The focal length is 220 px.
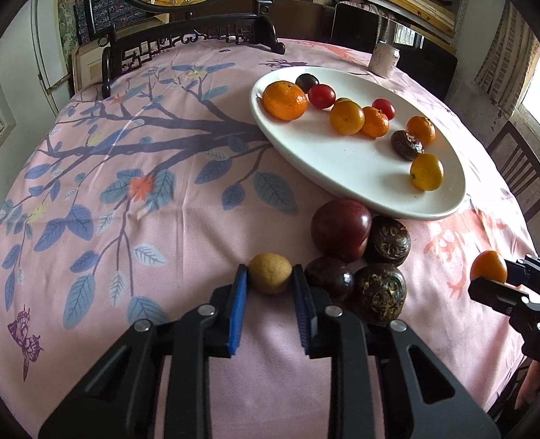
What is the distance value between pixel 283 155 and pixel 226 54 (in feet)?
1.199

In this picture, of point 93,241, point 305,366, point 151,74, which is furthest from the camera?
point 151,74

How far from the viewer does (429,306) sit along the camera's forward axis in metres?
0.123

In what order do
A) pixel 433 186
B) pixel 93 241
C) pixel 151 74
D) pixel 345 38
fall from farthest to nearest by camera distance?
1. pixel 345 38
2. pixel 151 74
3. pixel 433 186
4. pixel 93 241

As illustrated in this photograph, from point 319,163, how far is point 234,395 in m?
0.178

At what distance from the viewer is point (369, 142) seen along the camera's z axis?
0.203m

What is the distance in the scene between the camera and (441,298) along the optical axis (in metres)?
0.126

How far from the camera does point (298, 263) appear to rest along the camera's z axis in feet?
0.439

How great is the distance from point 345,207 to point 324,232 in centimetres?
1.9

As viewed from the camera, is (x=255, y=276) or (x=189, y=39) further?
(x=189, y=39)

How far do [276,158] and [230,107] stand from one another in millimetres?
99

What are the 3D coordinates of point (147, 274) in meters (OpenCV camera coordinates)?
(-0.078, 0.035, 0.118)

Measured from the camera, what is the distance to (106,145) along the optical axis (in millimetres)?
181

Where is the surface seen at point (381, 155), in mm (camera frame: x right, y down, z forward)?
(116, -66, 195)

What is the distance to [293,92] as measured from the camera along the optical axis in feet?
0.571

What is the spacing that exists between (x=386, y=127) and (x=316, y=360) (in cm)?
22.4

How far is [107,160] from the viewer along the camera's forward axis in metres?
0.169

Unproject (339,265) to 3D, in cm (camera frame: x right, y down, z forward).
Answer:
(4.0, 2.6, 11.6)

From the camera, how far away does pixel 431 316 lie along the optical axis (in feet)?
0.388

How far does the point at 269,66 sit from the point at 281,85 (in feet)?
0.598

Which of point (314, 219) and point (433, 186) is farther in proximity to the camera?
point (433, 186)

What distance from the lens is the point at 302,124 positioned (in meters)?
0.201

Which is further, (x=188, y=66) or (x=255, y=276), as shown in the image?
(x=188, y=66)
